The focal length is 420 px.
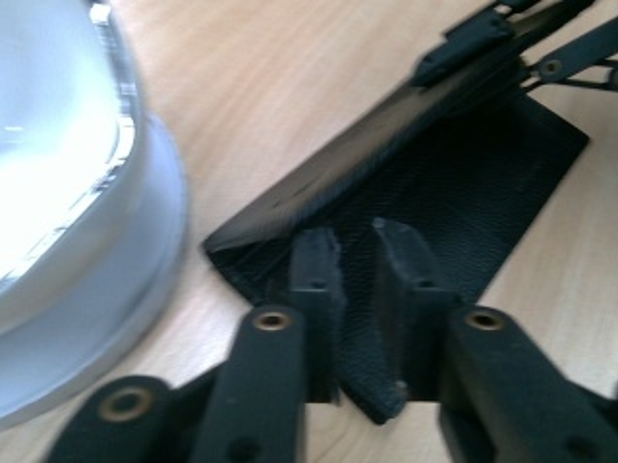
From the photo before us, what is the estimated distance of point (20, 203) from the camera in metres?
0.171

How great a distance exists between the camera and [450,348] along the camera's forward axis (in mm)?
71

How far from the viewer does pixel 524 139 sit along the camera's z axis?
8.96 inches

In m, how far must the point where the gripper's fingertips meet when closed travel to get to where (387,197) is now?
0.096

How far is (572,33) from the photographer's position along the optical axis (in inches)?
10.98

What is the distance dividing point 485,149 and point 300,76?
0.363 ft

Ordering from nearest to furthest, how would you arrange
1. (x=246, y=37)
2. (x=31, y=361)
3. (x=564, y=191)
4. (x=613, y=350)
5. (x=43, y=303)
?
(x=43, y=303) < (x=31, y=361) < (x=613, y=350) < (x=564, y=191) < (x=246, y=37)

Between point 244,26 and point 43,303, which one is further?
point 244,26

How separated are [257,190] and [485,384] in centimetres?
15.9

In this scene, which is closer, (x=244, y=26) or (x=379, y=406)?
(x=379, y=406)

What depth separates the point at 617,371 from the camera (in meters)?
0.176

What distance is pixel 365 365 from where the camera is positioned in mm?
164

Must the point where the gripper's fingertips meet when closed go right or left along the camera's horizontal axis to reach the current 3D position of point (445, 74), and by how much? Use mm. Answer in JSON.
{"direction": "right", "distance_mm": 44}

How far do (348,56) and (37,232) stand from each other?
0.622ft

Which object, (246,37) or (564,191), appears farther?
(246,37)

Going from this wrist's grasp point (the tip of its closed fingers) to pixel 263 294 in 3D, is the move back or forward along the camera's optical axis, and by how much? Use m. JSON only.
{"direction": "forward", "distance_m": 0.057}

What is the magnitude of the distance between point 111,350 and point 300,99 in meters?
0.157

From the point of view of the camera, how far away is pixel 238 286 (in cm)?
17.3

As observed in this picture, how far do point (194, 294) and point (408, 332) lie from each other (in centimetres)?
12.0

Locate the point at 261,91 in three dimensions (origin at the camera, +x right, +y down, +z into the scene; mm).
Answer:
(-26, -78, 232)

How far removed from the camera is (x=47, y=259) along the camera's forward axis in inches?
4.21

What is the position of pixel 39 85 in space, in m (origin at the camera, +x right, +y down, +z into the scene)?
(-0.112, -0.061, 0.174)

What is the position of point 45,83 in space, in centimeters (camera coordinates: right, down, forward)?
(-11.0, -6.1, 17.4)

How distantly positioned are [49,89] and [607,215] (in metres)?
0.270

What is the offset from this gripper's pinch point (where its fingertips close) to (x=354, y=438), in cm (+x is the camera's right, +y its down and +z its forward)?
(0.7, 7.0, 4.2)

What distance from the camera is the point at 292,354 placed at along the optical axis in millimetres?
64

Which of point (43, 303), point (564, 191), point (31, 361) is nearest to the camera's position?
point (43, 303)
